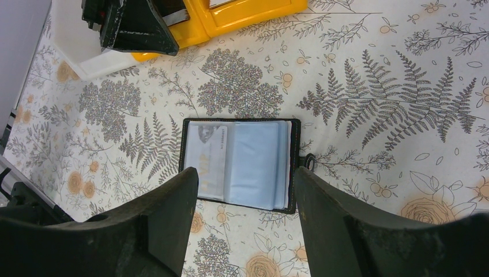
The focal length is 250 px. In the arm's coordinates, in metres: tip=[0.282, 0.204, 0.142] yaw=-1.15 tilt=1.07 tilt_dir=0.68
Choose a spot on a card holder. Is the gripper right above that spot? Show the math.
Card holder: pixel (281, 124)
Going straight down, the gripper lands at: (299, 173)
Offset right in the picture ≈ -0.018 m
Offset up in the picture ≈ 0.054 m
Picture right, in the arm's axes = (cos(yaw), sin(yaw)) = (cos(-1.15), sin(-1.15)) = (0.408, -0.913)
Picture up, in the arm's axes = (-sin(yaw), cos(yaw)) = (0.913, 0.408)
Move = offset right × picture right + offset up × picture up = -0.018 × (0.408, -0.913) + 0.054 × (0.913, 0.408) = (0.042, 0.038) m
New position = tip + move = (0.282, 0.204) + (0.042, 0.038) = (0.324, 0.242) m
Length of the move = √(0.042² + 0.038²) = 0.057 m
Lined up (within 0.02 m)? 0.057 ≥ 0.02, so no
